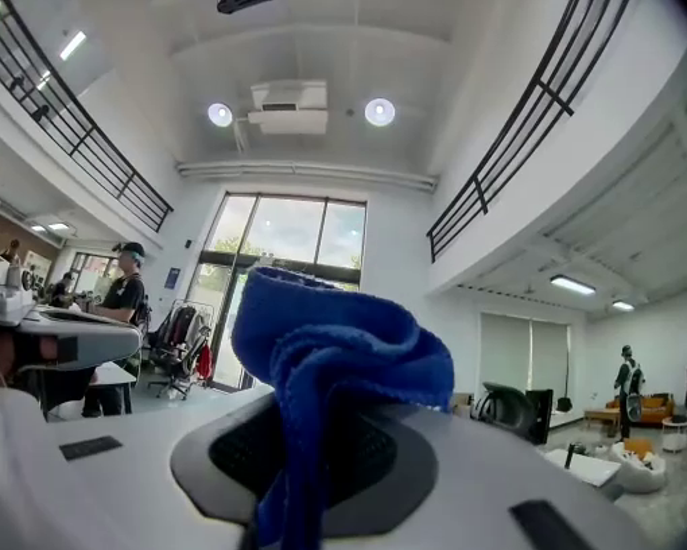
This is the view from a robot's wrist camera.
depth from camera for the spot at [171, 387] about 88.2 inches
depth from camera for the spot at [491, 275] about 128.7 inches
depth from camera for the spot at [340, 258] about 165.2 inches
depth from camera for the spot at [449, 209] about 133.0 inches
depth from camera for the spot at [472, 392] about 127.6 inches
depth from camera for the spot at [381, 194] about 176.3 inches
